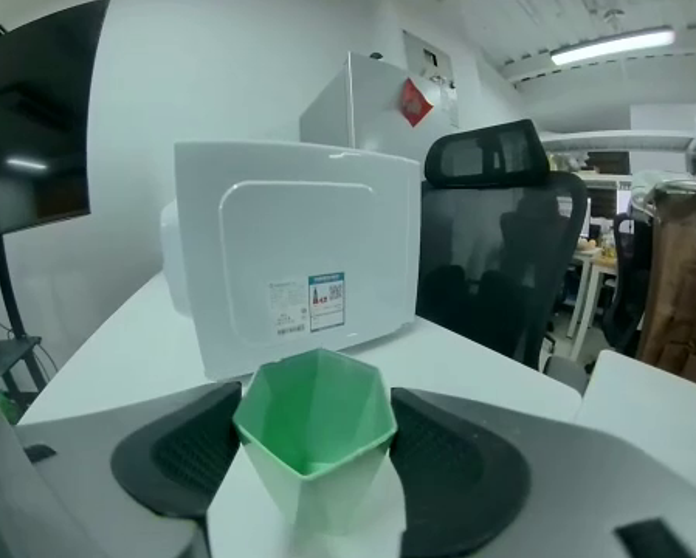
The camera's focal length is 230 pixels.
Q1. Compare point (117, 172) with point (295, 123): which one is closer to the camera?
A1. point (117, 172)

Q2. Compare point (492, 253) with point (411, 183): which one is closer to the camera?
A2. point (411, 183)

Q3. Compare point (210, 210) with point (358, 200): which one is closer to the camera?
A3. point (210, 210)

Q4. What is the depth value of point (377, 275) in m? Digits only.
A4. 0.299

